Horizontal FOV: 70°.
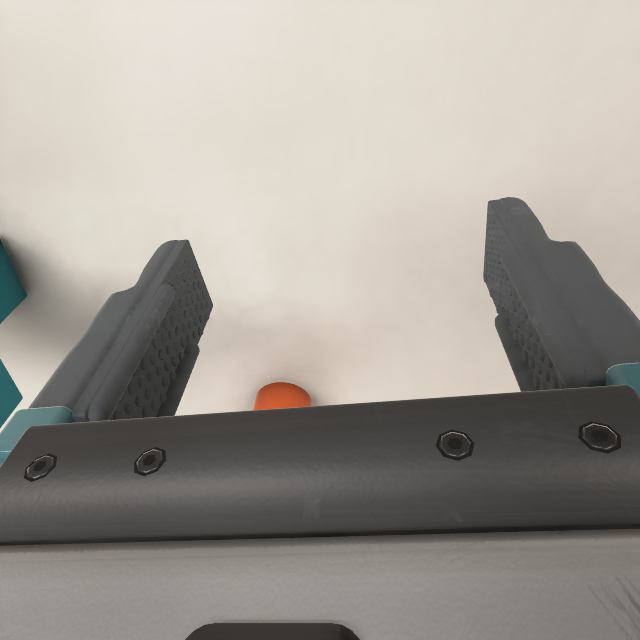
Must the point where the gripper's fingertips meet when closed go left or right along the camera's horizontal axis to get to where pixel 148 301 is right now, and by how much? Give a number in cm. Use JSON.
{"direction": "left", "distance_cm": 5.2}

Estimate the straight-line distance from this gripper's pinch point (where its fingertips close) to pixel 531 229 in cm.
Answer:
6.0

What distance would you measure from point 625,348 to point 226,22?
10.57 inches

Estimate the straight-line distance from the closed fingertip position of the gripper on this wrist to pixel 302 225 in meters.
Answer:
0.19

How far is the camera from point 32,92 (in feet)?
0.93

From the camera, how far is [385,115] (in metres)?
0.28

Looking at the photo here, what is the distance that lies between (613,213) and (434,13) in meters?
0.18

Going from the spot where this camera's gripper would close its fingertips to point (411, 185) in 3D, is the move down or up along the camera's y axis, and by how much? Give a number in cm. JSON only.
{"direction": "up", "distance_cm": 7.0}

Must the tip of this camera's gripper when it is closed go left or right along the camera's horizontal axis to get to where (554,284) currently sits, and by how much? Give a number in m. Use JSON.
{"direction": "right", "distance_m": 0.045}

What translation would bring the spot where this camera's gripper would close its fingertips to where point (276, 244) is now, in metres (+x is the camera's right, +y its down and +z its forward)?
(-0.038, -0.036, 0.189)

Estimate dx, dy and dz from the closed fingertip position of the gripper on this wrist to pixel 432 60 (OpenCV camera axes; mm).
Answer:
(59, -129, 110)

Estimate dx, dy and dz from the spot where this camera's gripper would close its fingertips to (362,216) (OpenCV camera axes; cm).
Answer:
(2.5, -5.3, 17.2)

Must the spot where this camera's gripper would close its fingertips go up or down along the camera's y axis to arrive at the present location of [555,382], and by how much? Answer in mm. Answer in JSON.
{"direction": "down", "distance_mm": 34}

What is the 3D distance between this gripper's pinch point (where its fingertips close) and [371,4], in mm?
180

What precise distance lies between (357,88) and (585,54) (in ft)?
0.42

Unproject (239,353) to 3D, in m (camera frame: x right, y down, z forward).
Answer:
(-0.073, 0.030, 0.412)

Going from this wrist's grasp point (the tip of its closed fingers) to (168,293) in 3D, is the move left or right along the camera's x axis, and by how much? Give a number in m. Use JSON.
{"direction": "left", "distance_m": 0.048}

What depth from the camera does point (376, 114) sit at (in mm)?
282

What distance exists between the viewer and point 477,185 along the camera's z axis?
0.31 meters

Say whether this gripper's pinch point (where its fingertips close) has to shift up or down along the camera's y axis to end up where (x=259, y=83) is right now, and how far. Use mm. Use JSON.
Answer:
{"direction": "up", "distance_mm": 122}
